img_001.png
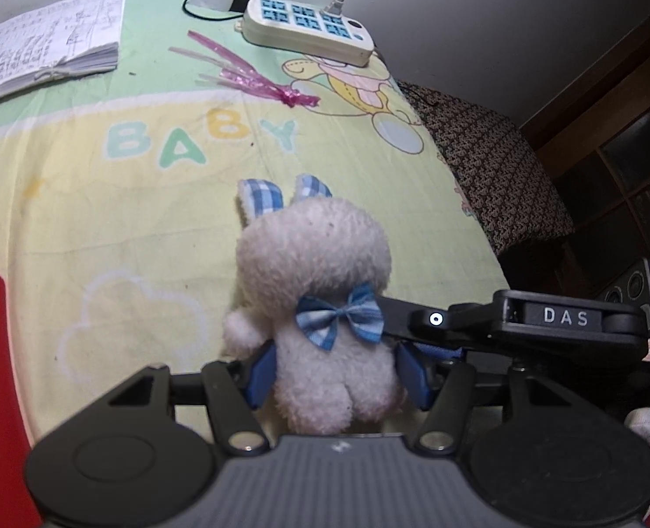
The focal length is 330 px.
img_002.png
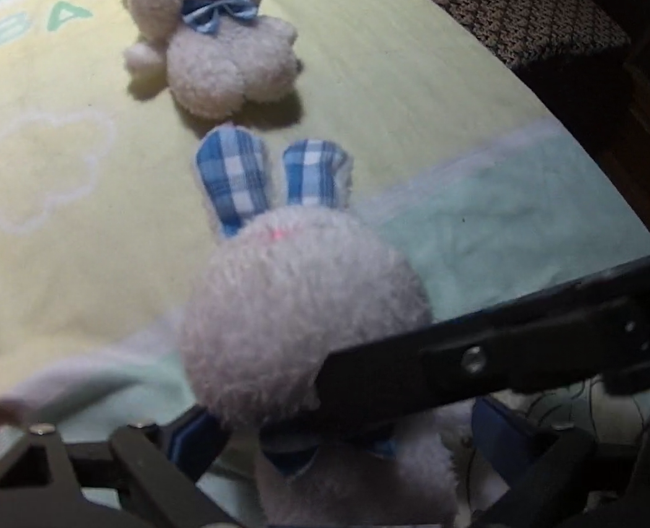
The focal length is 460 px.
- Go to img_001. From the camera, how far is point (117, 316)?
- Roughly 15.9 cm.
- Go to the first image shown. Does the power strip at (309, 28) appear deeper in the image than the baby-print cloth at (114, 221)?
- Yes.
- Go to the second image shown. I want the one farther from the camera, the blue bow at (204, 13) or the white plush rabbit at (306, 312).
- The blue bow lies farther out.
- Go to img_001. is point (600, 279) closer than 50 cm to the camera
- No.
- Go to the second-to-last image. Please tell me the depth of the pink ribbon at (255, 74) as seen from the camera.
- About 29.0 cm.
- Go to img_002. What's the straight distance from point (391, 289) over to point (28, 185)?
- My estimate is 19.7 cm.
